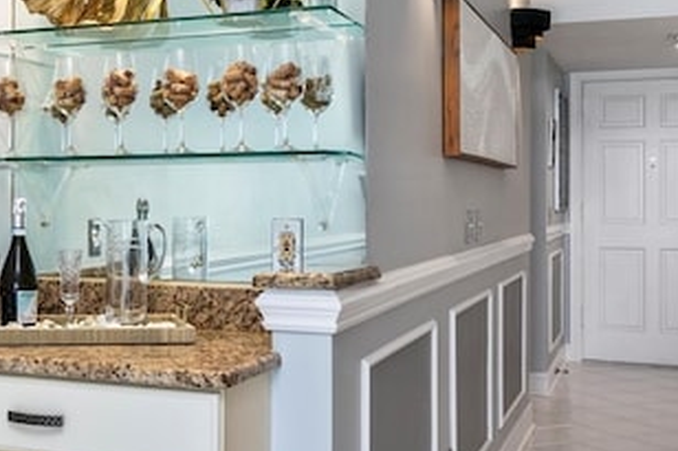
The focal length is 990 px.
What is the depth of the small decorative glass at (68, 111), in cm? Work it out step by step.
Edges: (77, 63), (59, 149)
True size ≈ 21.9 cm
Size in pixels = sqrt((77 - 59)^2 + (149 - 63)^2) = 88 px
Depth = focal length * true size / size in pixels = 990 * 21.9 / 88 = 246.4 cm
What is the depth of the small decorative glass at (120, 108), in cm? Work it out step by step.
Edges: (128, 64), (113, 152)
True size ≈ 21.6 cm
Size in pixels = sqrt((128 - 113)^2 + (152 - 64)^2) = 89 px
Depth = focal length * true size / size in pixels = 990 * 21.6 / 89 = 240.3 cm
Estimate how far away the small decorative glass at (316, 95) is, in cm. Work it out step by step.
Edges: (323, 55), (310, 145)
True size ≈ 20.6 cm
Size in pixels = sqrt((323 - 310)^2 + (145 - 55)^2) = 91 px
Depth = focal length * true size / size in pixels = 990 * 20.6 / 91 = 224.1 cm
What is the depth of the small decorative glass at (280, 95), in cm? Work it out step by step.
Edges: (294, 43), (274, 146)
True size ≈ 23.6 cm
Size in pixels = sqrt((294 - 274)^2 + (146 - 43)^2) = 105 px
Depth = focal length * true size / size in pixels = 990 * 23.6 / 105 = 222.5 cm
